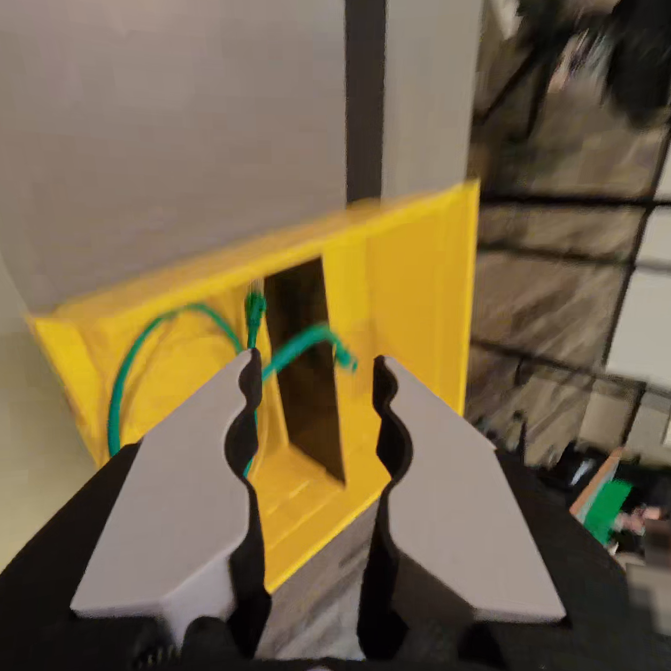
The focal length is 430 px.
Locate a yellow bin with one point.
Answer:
(409, 331)

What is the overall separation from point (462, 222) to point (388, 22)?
0.556ft

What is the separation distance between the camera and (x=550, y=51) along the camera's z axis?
1671mm

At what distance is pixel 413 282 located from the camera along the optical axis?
0.397m

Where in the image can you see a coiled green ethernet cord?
(120, 394)

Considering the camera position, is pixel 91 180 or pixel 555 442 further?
pixel 555 442

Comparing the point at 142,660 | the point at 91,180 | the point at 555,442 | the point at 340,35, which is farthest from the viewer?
the point at 555,442

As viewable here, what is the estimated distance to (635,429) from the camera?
15.842 ft

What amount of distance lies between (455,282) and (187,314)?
216 mm

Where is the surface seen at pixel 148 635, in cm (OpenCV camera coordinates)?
(-2.6, 4.2, 5.3)

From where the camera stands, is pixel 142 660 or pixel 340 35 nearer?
pixel 142 660

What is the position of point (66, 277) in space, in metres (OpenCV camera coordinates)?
(-0.154, -0.030, 0.246)

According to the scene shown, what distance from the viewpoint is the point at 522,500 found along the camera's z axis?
7.9 cm

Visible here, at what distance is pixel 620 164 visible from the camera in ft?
10.366

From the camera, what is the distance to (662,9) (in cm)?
141.8

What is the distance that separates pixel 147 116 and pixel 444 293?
0.249 metres

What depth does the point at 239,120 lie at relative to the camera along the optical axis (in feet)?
1.004

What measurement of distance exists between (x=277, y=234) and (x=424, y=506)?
29.4 centimetres

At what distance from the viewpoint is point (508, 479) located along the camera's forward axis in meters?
0.083
